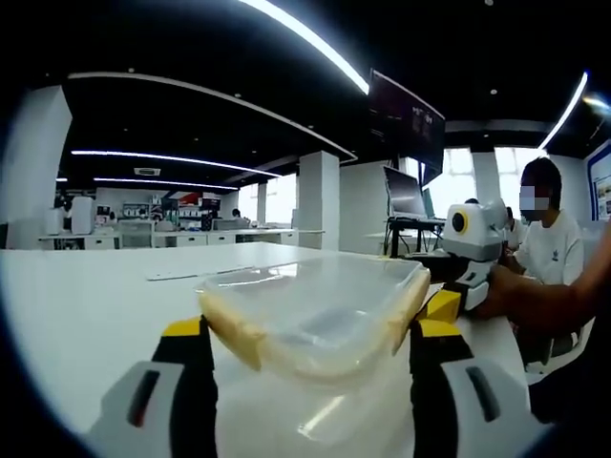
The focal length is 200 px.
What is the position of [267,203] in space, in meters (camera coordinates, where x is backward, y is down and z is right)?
(-6.112, -0.752, -1.324)

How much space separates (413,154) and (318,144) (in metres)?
3.87

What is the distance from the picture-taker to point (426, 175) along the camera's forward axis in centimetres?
159.9

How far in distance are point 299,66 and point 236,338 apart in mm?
2778

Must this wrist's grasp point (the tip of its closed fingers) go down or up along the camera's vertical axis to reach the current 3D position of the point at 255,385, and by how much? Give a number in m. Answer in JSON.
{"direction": "down", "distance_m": 0.073}

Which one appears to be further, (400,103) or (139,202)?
(139,202)

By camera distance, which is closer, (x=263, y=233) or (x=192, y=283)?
(x=192, y=283)

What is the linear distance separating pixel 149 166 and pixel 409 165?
717.7 cm

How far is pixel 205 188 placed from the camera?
5.76m

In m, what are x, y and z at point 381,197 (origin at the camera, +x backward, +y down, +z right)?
(-4.734, -0.766, 1.748)

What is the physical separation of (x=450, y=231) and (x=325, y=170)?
450.0cm

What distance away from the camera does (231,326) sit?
80mm

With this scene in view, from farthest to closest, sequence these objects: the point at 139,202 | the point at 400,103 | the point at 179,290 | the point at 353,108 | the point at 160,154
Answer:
1. the point at 139,202
2. the point at 160,154
3. the point at 353,108
4. the point at 400,103
5. the point at 179,290

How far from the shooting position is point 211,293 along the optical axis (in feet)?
0.33

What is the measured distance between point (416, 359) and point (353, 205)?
5291 millimetres

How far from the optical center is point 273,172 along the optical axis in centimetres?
576.0

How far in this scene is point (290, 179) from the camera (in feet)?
19.36

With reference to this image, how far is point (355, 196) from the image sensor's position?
5188 mm

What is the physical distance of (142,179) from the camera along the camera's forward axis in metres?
4.57

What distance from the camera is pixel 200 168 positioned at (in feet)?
17.00

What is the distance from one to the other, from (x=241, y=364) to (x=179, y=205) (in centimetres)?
626.2

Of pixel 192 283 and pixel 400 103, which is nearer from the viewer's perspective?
pixel 192 283

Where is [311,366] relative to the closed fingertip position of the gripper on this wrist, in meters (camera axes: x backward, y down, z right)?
(0.064, 0.000, 0.003)

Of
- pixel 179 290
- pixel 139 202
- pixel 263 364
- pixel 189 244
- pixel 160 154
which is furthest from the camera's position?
pixel 139 202

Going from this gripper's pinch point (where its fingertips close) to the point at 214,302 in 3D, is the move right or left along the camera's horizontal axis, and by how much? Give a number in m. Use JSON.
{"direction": "left", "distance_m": 0.049}

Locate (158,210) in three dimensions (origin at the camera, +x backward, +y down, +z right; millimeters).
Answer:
(-4972, -552, -4779)

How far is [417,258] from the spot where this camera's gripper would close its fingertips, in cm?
18.1
